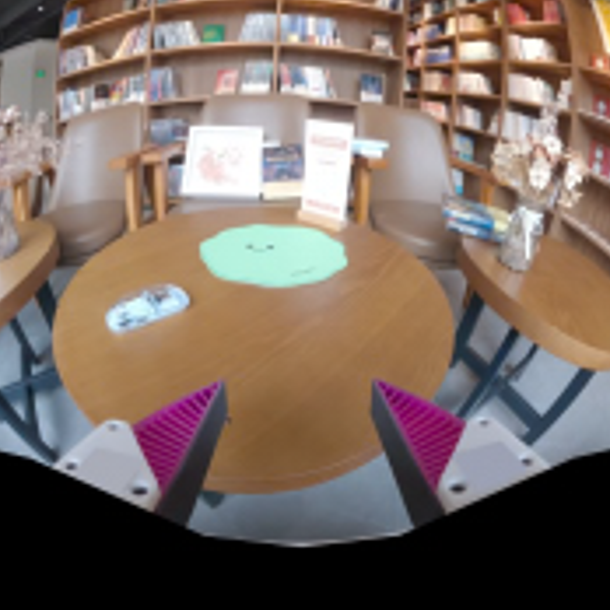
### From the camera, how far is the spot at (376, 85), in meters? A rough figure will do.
approx. 1.75 m

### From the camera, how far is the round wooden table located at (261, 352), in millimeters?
approx. 335 mm

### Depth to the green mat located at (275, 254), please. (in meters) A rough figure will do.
approx. 0.51 m

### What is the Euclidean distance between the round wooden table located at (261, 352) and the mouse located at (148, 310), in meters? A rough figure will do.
approx. 0.15 m

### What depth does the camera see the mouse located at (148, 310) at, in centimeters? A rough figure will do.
approx. 35 cm

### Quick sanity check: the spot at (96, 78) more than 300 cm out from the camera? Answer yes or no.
no

